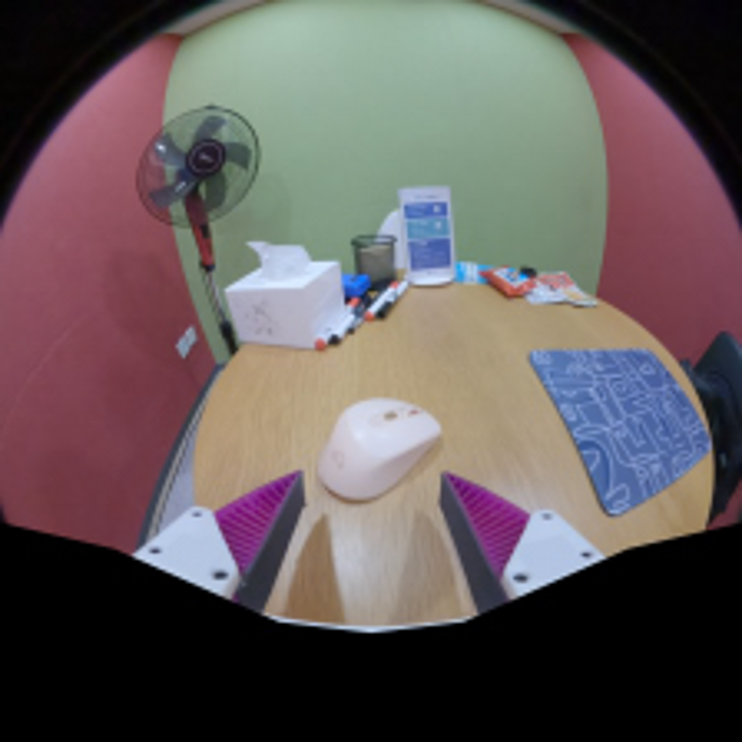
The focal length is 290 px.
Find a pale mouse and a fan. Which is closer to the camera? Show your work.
Pale mouse: at (372, 445), depth ≈ 21.3 cm
Fan: at (203, 163), depth ≈ 56.8 cm
Compare the depths: 21.3 < 56.8
Closer: pale mouse
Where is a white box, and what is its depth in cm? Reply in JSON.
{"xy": [296, 313], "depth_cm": 36.9}
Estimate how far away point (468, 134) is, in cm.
90.7
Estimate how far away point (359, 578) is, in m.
0.161
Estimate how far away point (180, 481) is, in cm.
104.7
